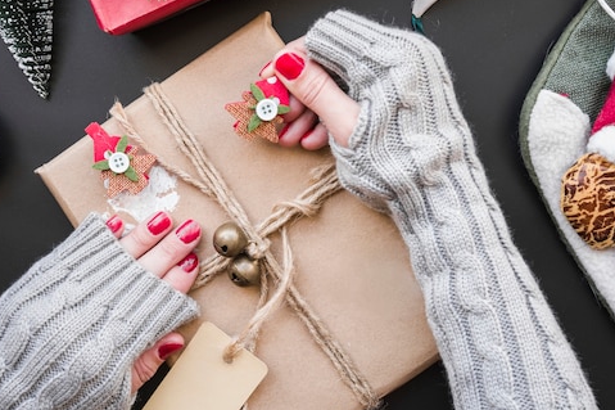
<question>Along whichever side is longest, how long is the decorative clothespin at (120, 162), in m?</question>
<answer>0.045 m.</answer>
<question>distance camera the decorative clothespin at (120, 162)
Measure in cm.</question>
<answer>53.0 cm.</answer>
